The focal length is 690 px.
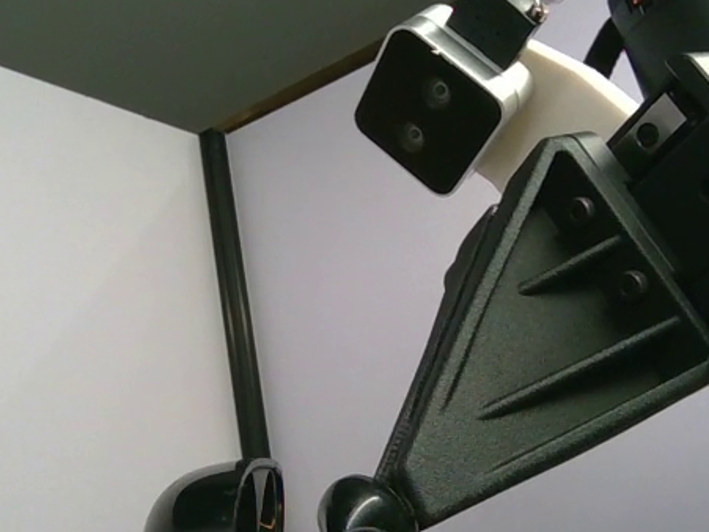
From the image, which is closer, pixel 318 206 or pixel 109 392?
pixel 109 392

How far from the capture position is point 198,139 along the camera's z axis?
1045 millimetres

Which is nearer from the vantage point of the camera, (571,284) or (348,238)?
(571,284)

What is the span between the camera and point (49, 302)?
0.74 m

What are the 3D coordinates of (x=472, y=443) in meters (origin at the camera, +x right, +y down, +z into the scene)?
(0.023, 0.034, 0.130)

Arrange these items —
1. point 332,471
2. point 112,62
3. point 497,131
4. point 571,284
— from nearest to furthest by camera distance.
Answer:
point 571,284 → point 497,131 → point 332,471 → point 112,62

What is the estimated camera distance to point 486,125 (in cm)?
19.7

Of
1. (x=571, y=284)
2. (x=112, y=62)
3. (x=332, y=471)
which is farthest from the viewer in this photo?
(x=112, y=62)

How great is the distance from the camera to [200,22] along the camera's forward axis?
8.014ft

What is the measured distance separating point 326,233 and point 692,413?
0.49 m

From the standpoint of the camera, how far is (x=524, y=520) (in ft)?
2.39

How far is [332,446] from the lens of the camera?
2.892 ft

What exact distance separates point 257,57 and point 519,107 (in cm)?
267.9

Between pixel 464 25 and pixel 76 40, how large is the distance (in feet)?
7.97

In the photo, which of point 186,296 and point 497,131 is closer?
point 497,131

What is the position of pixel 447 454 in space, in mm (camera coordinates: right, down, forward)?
(18, 36, 128)

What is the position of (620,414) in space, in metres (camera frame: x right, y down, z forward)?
(0.054, 0.030, 0.137)

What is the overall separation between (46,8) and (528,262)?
2.35m

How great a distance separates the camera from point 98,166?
2.816 feet

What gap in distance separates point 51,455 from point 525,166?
2.222 ft

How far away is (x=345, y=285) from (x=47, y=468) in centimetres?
40.9

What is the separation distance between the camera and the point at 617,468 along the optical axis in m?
0.68

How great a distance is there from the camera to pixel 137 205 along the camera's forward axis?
90.0 centimetres
